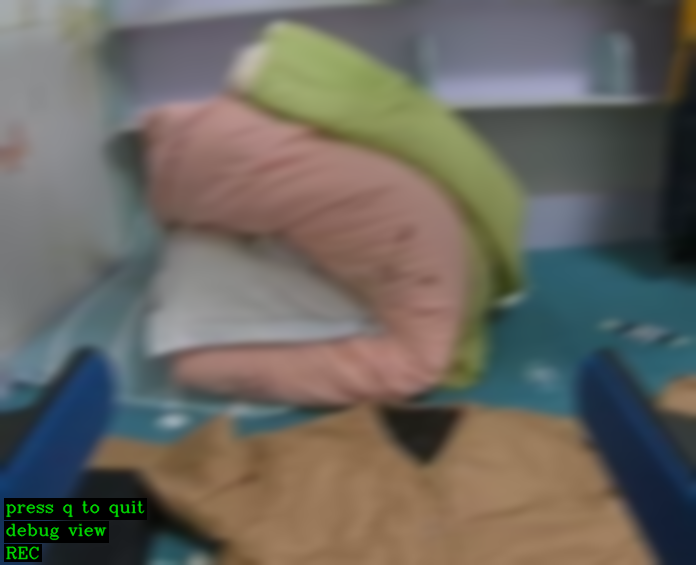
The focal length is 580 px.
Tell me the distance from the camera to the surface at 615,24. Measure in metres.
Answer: 1.151 metres
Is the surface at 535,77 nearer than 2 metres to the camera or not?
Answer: yes
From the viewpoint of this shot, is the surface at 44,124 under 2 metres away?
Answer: yes
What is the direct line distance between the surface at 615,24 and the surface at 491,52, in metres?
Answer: 0.320 metres
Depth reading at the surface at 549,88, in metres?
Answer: 1.226 metres
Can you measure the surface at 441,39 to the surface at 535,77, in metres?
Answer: 0.239 metres
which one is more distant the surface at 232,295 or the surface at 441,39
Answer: the surface at 441,39
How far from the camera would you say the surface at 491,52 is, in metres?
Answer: 1.203 metres
